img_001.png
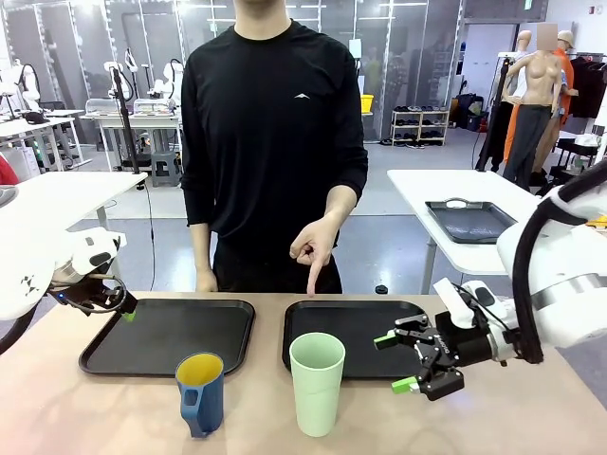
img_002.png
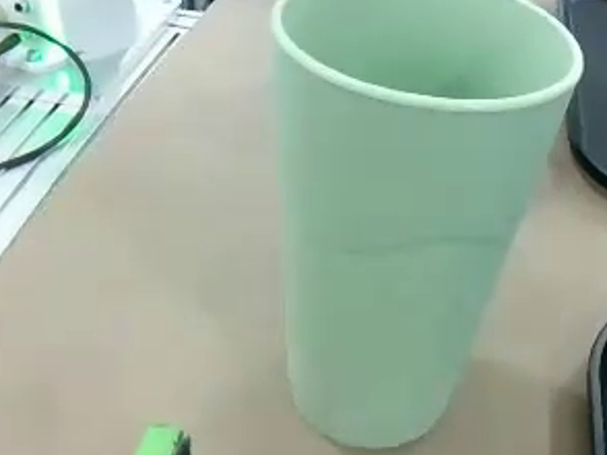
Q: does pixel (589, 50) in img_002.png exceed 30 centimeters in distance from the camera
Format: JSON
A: {"estimate": true}
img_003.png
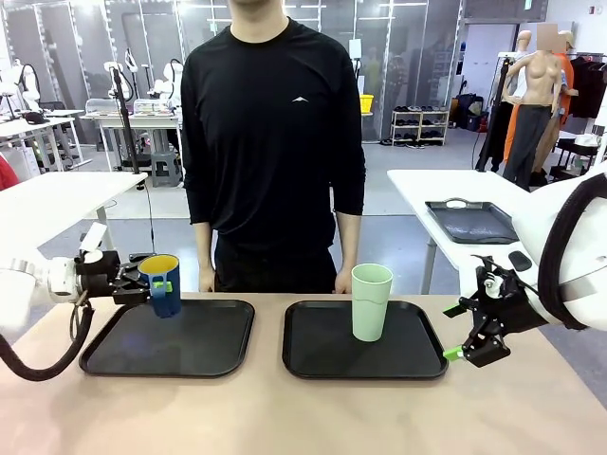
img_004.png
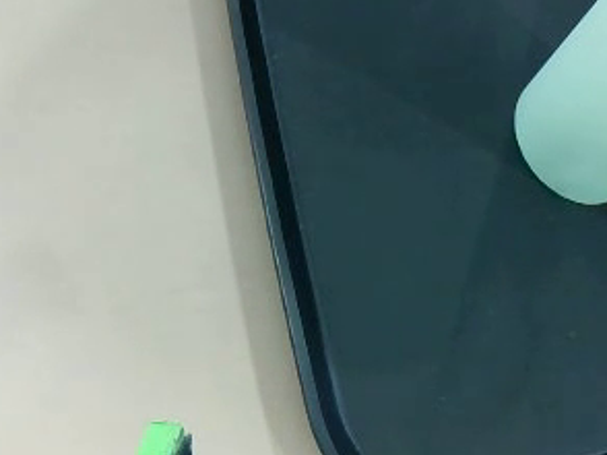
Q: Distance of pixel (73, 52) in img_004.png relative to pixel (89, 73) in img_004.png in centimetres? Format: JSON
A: {"estimate_cm": 1.2}
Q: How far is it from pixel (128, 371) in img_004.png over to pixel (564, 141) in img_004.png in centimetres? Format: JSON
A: {"estimate_cm": 18.9}
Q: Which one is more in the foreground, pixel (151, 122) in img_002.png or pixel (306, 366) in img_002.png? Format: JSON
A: {"estimate": "pixel (306, 366) in img_002.png"}
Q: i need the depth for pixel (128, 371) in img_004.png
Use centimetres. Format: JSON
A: {"estimate_cm": 26.0}
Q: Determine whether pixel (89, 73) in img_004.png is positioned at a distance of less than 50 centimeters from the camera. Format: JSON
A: {"estimate": true}
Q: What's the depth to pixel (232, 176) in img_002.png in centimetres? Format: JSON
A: {"estimate_cm": 40.7}
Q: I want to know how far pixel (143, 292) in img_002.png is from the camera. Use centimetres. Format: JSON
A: {"estimate_cm": 33.9}
